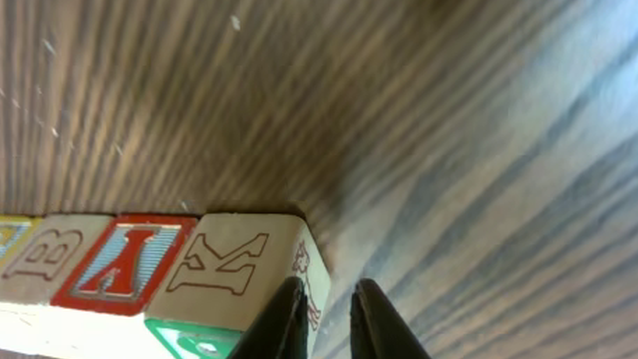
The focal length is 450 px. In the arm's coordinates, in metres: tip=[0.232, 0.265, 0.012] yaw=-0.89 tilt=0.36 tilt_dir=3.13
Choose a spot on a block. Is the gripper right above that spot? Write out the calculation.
Block: pixel (247, 250)
Going straight down, the gripper lands at: (345, 225)
Error right in the image: about -0.021 m
Error up in the image: about -0.001 m
Image right, in the arm's axes = (cos(yaw), sin(yaw)) = (cos(-0.89), sin(-0.89)) = (0.629, -0.777)
Image up, in the arm's axes = (-sin(yaw), cos(yaw)) = (0.777, 0.629)
Move = error right * image right + error up * image up = -0.021 * (0.629, -0.777) + (-0.001) * (0.777, 0.629) = (-0.014, 0.016) m
New position = tip + move = (0.232, 0.265) + (-0.014, 0.016) = (0.218, 0.281) m
Length of the move = sqrt((-0.014)^2 + 0.016^2) = 0.021 m
Lined up (within 0.02 m)? 0.021 >= 0.02, so no
